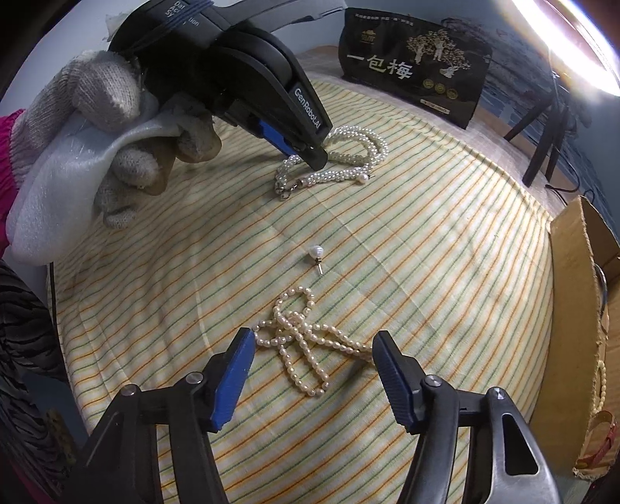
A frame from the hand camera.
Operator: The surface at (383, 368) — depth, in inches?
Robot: 3.8 inches
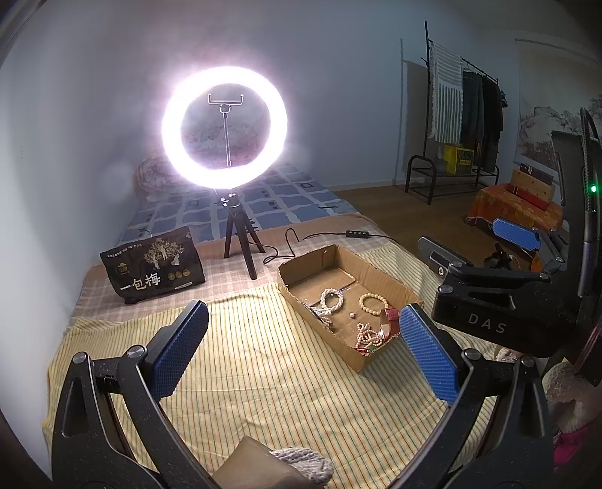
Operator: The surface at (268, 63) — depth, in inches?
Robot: 53.7 inches
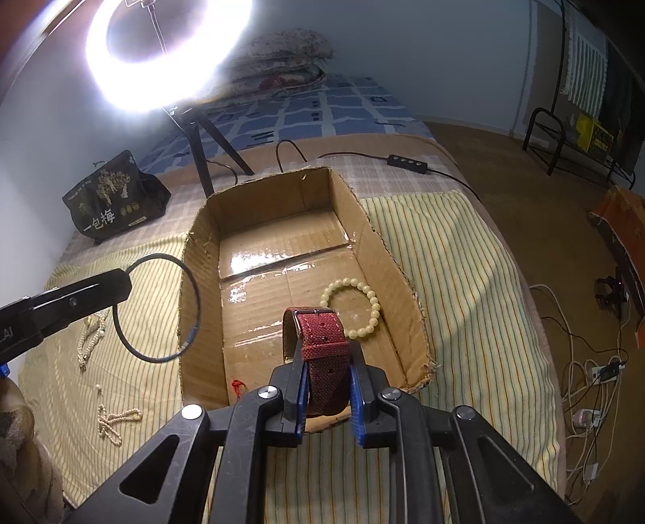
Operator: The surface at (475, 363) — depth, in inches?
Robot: 7.6 inches
